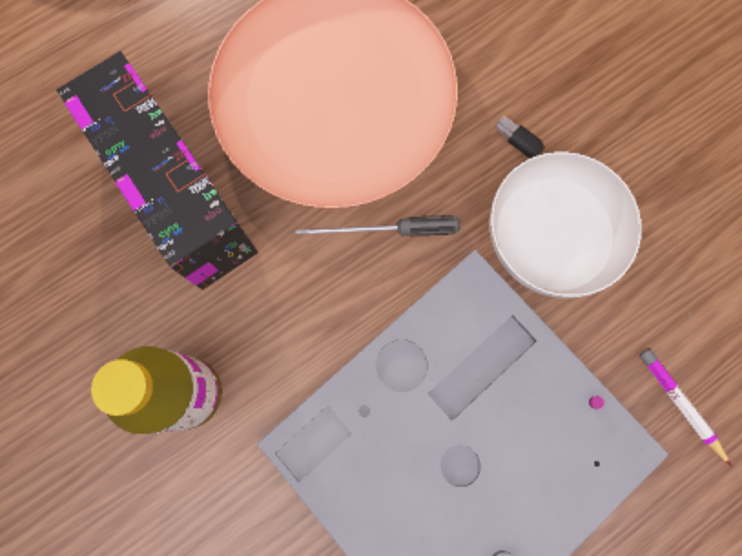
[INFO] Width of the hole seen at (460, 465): 0.03 m
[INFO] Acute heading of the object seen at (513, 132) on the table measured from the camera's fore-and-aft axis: 50°
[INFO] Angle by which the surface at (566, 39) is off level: 0°
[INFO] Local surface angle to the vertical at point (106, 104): 90°
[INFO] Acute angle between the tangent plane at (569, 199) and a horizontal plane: 0°
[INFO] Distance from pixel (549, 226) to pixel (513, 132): 0.08 m
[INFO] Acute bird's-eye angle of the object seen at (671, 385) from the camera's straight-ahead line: 34°
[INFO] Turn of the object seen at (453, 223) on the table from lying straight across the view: 3°
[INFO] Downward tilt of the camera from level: 80°
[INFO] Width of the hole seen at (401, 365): 0.04 m
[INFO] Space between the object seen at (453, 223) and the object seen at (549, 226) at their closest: 0.02 m
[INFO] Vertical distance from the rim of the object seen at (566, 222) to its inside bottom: 0.03 m
